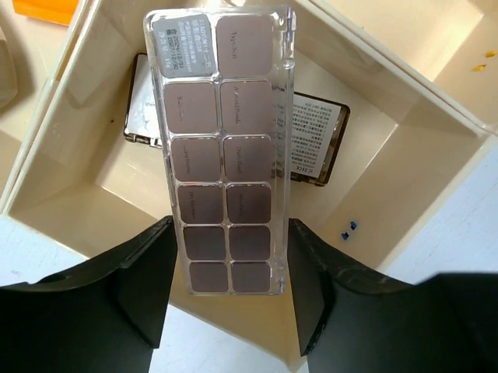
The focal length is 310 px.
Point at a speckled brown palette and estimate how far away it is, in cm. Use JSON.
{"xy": [221, 148], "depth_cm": 11.9}
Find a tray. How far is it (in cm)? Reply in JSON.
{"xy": [420, 155], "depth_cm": 15.8}
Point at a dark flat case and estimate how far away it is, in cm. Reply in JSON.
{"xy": [315, 140], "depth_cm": 18.4}
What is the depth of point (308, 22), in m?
0.130
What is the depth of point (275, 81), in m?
0.109
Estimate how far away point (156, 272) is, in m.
0.111
